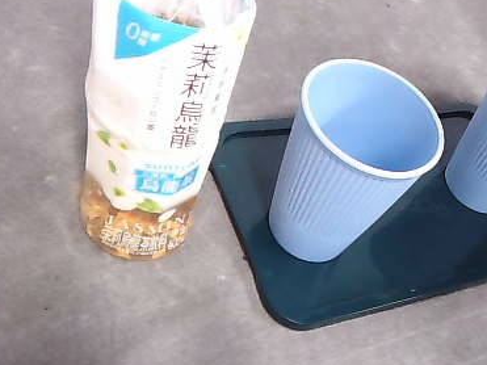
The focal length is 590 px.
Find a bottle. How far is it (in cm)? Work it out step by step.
Pixel: (162, 99)
Endpoints: (86, 92), (228, 103)
Size in the image = √((228 − 86)² + (103 − 92)²) = 142 px
True size ≈ 6.2 cm
Depth = focal length × true size / size in the image = 590 × 6.2 / 142 = 25.8 cm
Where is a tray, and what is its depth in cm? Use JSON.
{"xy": [431, 256], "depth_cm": 42.2}
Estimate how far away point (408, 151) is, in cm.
34.9
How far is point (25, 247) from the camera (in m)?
0.336
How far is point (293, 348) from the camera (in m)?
0.356
